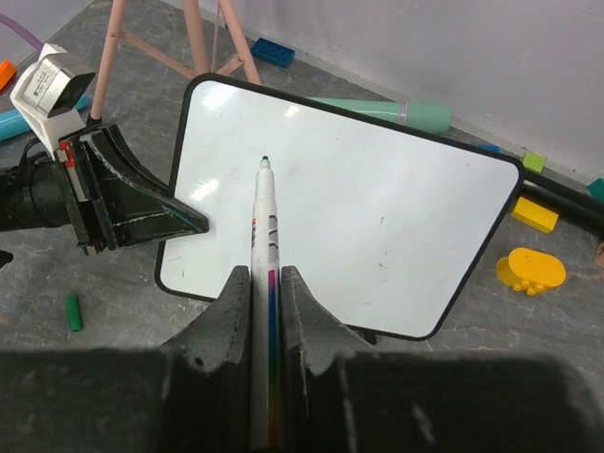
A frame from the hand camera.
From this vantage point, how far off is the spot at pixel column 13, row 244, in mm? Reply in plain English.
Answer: The distance from the camera to the spot at pixel column 13, row 244 is 488 millimeters.
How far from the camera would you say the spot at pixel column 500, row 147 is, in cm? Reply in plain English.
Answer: The range from the camera to the spot at pixel column 500, row 147 is 58.9 centimeters.
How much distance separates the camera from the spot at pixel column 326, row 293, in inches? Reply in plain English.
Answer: The distance between the lens and the spot at pixel column 326, row 293 is 15.6 inches.
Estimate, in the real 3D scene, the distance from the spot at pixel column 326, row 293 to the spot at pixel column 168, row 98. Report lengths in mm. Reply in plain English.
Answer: The Euclidean distance from the spot at pixel column 326, row 293 to the spot at pixel column 168, row 98 measures 395 millimeters.
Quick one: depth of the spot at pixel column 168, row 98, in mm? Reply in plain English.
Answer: The spot at pixel column 168, row 98 is at a depth of 597 millimeters.
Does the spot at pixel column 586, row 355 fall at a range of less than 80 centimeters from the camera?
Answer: yes
